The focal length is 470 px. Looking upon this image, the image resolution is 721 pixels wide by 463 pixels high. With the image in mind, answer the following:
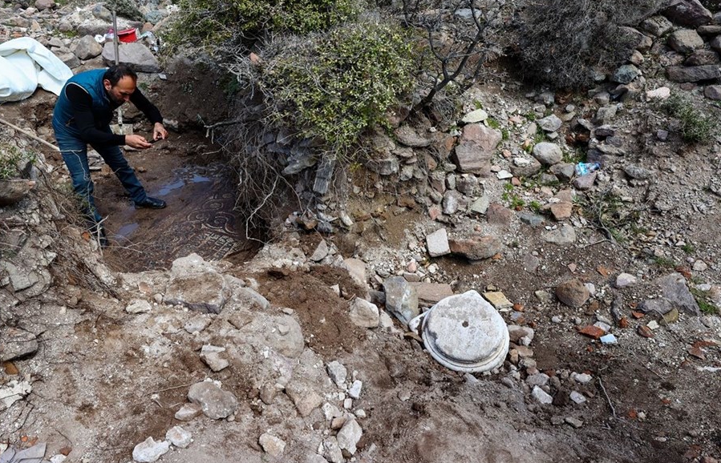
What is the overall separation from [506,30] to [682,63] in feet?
6.38

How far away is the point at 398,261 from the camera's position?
14.0 feet

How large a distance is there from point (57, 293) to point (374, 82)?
111 inches

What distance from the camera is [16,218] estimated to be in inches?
119

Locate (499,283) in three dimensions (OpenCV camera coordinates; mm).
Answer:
(1243, 463, 4146)

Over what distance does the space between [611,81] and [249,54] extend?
398 cm

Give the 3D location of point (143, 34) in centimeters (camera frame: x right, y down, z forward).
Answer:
(-326, -298, 710)

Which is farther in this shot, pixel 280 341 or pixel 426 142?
pixel 426 142

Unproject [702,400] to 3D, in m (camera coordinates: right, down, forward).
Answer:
(2.23, 1.10, 3.00)

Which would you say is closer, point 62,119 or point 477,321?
point 477,321

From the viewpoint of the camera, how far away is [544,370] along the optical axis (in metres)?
3.43

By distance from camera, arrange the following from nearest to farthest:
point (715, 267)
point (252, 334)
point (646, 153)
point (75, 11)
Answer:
point (252, 334), point (715, 267), point (646, 153), point (75, 11)

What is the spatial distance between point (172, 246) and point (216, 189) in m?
1.09

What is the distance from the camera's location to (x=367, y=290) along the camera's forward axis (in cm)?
387

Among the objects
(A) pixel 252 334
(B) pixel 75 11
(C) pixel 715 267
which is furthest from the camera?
(B) pixel 75 11

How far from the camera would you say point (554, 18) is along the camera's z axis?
5.07 meters

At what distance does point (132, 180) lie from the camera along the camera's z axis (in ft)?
16.1

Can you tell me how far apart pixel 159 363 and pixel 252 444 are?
2.57 feet

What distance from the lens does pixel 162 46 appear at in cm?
690

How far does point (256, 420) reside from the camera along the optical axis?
8.80 ft

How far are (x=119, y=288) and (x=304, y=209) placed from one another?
167cm

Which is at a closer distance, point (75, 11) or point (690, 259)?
point (690, 259)

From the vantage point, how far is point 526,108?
5268mm
